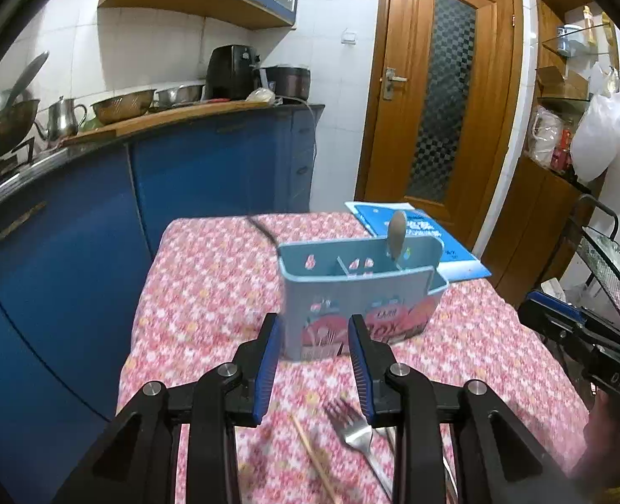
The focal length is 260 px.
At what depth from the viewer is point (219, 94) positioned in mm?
944

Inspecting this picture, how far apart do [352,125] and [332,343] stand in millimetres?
1445

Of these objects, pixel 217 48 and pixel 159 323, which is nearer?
pixel 159 323

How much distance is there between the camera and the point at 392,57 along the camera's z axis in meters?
1.009

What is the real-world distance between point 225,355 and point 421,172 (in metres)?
1.437

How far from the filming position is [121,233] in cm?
44.5

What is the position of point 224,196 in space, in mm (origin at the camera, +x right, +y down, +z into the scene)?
(-280, -183, 803)

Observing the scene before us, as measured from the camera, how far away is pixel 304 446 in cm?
18.0

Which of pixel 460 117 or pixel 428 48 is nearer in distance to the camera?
pixel 428 48

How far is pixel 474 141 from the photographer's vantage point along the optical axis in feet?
3.789

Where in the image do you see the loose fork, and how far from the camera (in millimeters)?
(353, 430), 183 millimeters

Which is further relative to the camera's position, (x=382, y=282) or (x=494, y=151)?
(x=494, y=151)

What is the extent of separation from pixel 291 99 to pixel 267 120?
0.351 meters

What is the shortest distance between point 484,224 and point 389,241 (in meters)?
1.531

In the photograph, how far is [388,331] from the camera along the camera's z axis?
26.5cm

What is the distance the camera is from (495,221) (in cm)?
126.4

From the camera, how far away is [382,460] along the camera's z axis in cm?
16.9

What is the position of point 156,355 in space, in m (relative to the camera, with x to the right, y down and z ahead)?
(-0.178, 0.118, 0.243)

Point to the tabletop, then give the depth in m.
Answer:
[201, 295], 0.324 m
